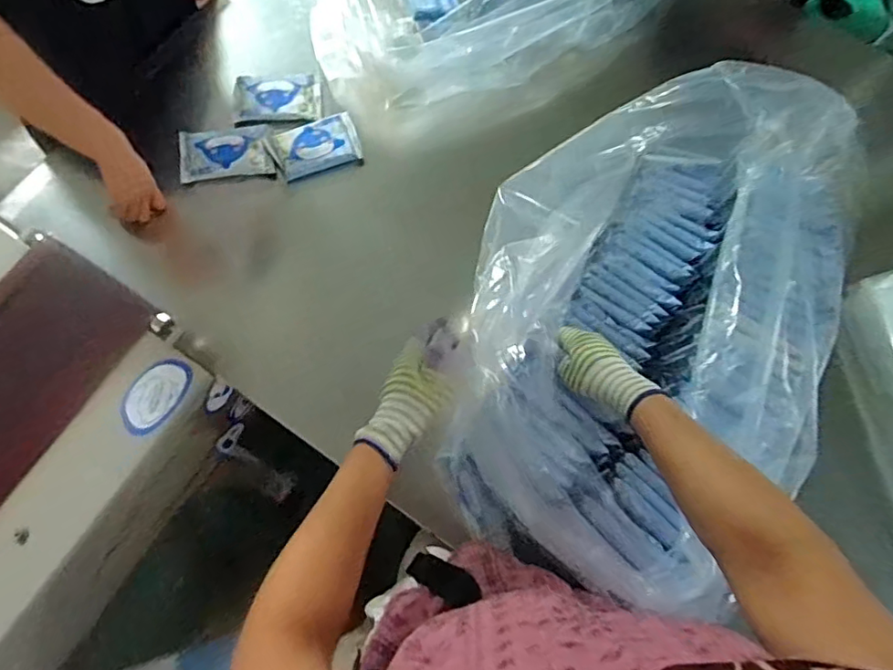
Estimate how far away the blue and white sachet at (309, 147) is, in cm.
89.4
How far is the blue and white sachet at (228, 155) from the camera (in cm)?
88.2
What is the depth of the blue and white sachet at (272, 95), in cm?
91.0
